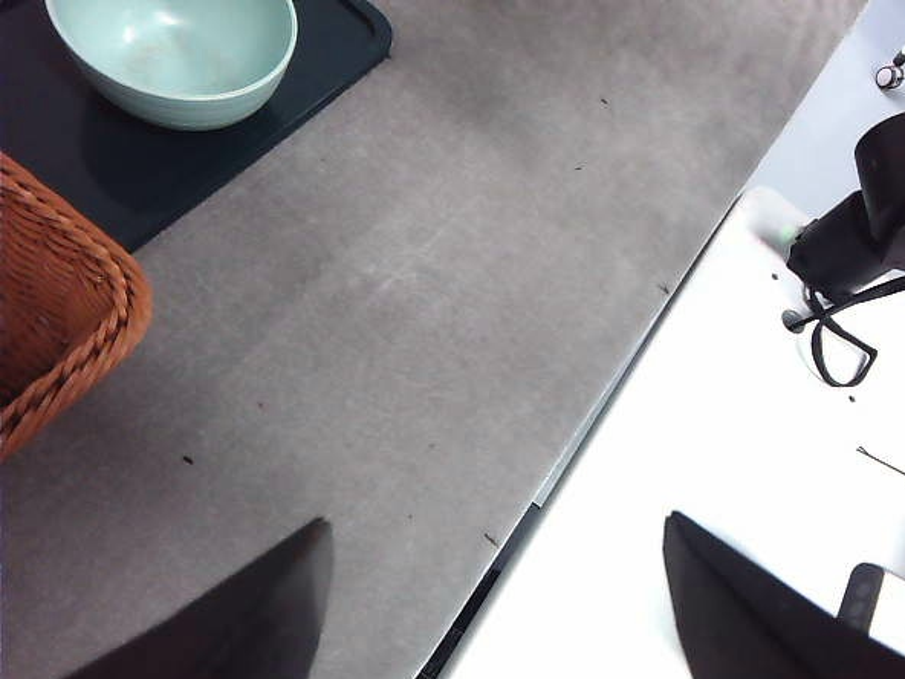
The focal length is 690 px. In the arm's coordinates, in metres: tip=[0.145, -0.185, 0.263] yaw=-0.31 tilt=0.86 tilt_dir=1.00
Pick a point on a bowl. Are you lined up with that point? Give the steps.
Bowl: at (188, 64)
Going straight down, the gripper lands at: (359, 649)
Error right in the picture ~ -0.131 m
Error up in the picture ~ 0.323 m
Picture right, in the arm's axes = (cos(yaw), sin(yaw)) = (cos(-0.31), sin(-0.31)) = (0.952, -0.305)
Picture up, in the arm's axes = (-sin(yaw), cos(yaw)) = (0.305, 0.952)
Move = error right * picture right + error up * picture up = -0.131 * (0.952, -0.305) + 0.323 * (0.305, 0.952) = (-0.026, 0.347) m
Goal = tip + move = (0.145, -0.185) + (-0.026, 0.347) = (0.119, 0.162) m
Distance to move = sqrt((-0.026)**2 + 0.347**2) = 0.348 m
Lined up (within 0.02 m)? 0.348 >= 0.02, so no
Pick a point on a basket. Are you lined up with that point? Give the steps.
Basket: at (77, 297)
Going straight down, the gripper lands at: (359, 649)
Error right in the picture ~ -0.141 m
Error up in the picture ~ 0.140 m
Picture right, in the arm's axes = (cos(yaw), sin(yaw)) = (cos(-0.31), sin(-0.31)) = (0.952, -0.305)
Picture up, in the arm's axes = (-sin(yaw), cos(yaw)) = (0.305, 0.952)
Move = error right * picture right + error up * picture up = -0.141 * (0.952, -0.305) + 0.140 * (0.305, 0.952) = (-0.092, 0.176) m
Goal = tip + move = (0.145, -0.185) + (-0.092, 0.176) = (0.053, -0.009) m
Distance to move = sqrt((-0.092)**2 + 0.176**2) = 0.199 m
Lined up (within 0.02 m)? 0.199 >= 0.02, so no
